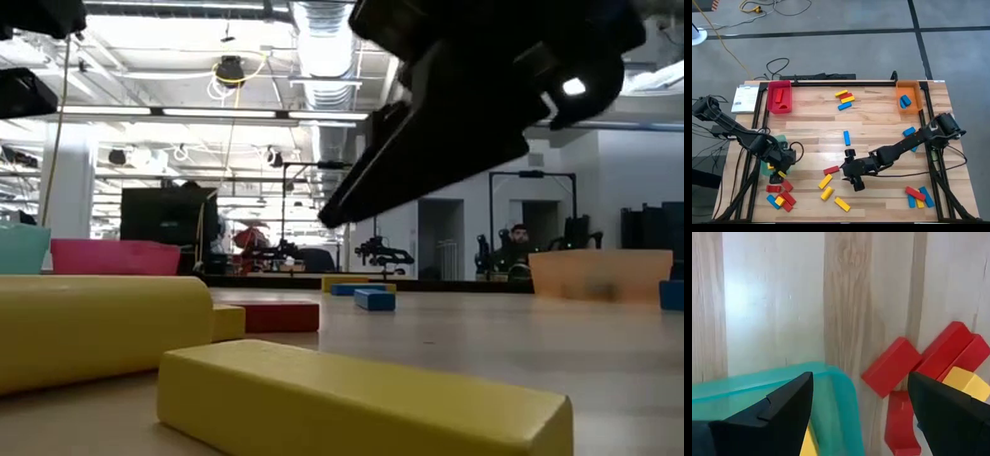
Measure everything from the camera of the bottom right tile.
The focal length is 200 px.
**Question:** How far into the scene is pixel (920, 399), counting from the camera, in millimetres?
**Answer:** 87 mm

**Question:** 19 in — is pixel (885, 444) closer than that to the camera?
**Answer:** yes

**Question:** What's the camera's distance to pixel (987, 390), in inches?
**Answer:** 7.6 in

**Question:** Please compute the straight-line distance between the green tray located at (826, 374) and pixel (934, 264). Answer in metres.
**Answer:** 0.160 m

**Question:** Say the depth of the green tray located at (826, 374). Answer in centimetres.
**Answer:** 20.3 cm

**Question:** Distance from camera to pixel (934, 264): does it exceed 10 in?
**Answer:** no

